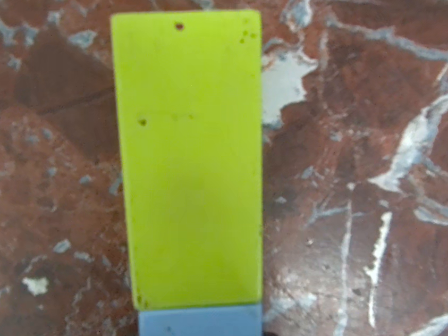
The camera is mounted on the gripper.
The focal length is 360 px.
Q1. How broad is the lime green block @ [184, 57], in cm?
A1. 2.9

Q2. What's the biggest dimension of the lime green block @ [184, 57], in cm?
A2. 5.9

